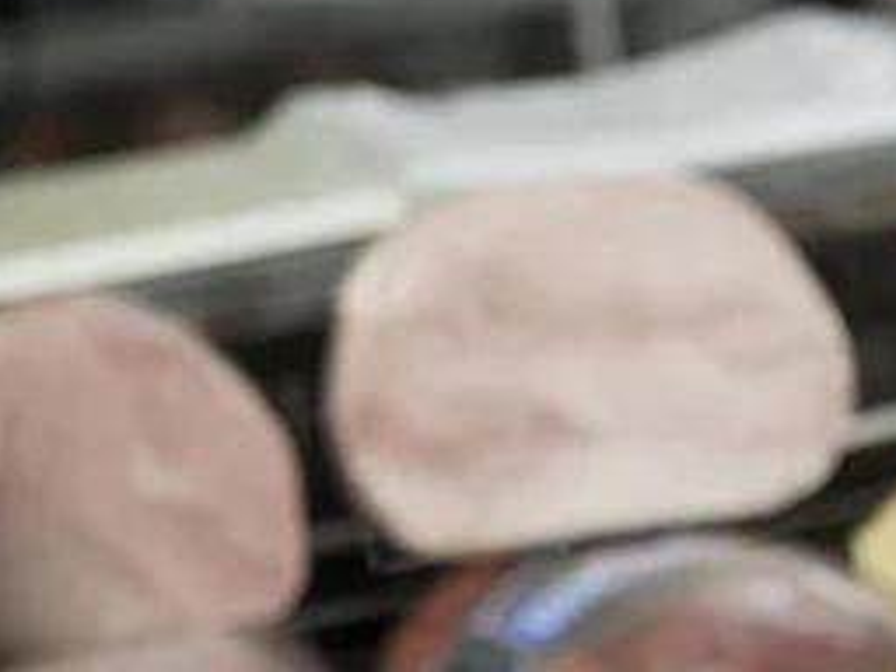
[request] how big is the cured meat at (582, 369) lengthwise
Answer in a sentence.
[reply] It's 16.9 cm long.
